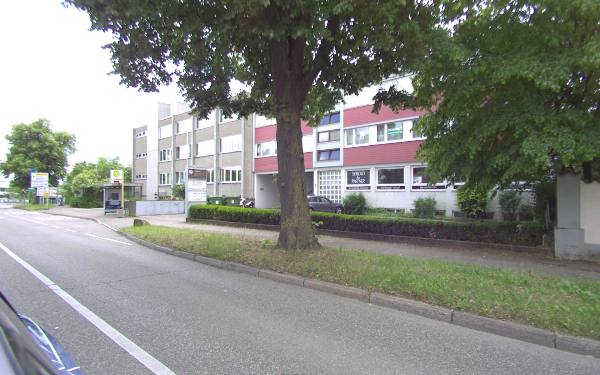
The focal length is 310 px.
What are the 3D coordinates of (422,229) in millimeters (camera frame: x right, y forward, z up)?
(3814, 9395, -1266)

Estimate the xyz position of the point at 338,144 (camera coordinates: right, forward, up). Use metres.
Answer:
(3.53, 25.53, 3.30)

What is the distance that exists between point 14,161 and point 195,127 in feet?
108

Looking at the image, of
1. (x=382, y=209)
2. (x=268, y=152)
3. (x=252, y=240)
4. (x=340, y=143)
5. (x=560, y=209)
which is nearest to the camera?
(x=560, y=209)

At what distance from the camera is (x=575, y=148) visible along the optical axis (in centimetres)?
551

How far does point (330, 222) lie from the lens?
451 inches

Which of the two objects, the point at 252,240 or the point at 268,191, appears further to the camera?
the point at 268,191

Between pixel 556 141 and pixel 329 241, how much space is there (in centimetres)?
650

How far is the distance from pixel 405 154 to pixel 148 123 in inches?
1553

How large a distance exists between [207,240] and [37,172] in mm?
55048

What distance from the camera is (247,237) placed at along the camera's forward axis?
1155 cm

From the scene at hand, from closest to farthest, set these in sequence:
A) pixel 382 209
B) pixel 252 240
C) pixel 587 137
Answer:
1. pixel 587 137
2. pixel 252 240
3. pixel 382 209

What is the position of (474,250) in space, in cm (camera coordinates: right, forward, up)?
(470, 818, -163)

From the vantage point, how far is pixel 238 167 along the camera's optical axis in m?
32.7

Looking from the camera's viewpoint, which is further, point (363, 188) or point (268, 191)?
point (268, 191)

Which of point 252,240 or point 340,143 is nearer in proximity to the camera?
point 252,240

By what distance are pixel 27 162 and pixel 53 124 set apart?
8348mm

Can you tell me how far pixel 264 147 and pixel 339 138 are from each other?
330 inches

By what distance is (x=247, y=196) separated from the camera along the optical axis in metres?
31.8

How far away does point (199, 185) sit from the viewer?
1814 centimetres

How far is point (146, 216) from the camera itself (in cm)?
2346

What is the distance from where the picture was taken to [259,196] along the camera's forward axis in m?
32.4

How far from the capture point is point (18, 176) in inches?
2023
